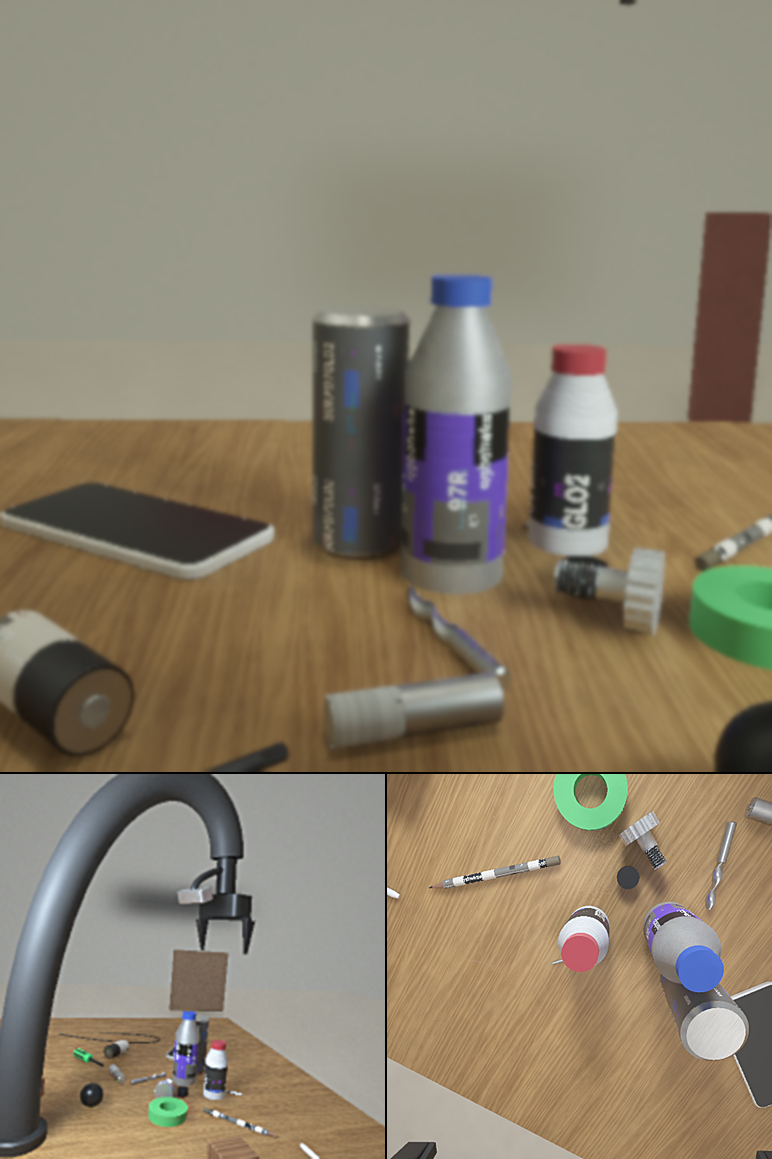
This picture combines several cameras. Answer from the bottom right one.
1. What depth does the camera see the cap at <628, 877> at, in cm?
36.0 centimetres
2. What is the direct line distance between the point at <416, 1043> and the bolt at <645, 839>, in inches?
14.4 inches
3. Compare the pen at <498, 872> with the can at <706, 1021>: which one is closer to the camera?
the can
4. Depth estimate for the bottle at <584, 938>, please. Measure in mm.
281 millimetres
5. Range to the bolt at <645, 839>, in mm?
336 millimetres
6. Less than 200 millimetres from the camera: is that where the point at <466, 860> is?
no
